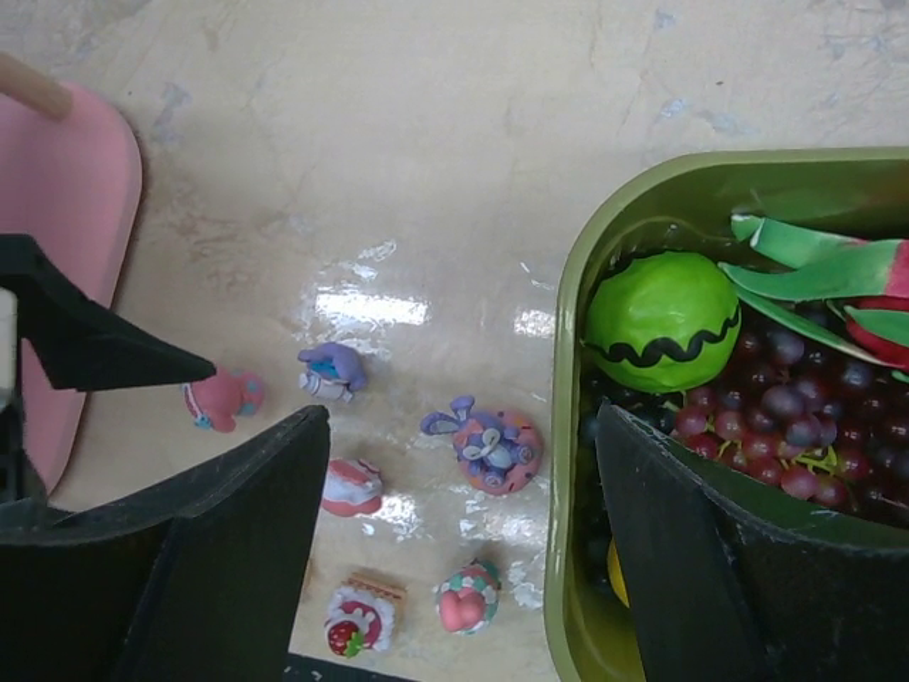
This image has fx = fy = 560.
Prompt: To approach the green fruit @ (663, 320) from the side facing the purple-and-pink bunny toy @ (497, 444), do I come in from the right or left, in the camera view?
(A) left
(B) right
Response: A

Prompt: To push the purple-and-pink bunny toy away from the green fruit @ (663, 320), should I put my hand on the right or left side of the purple-and-pink bunny toy, as seen from the camera?
(A) right
(B) left
Response: A

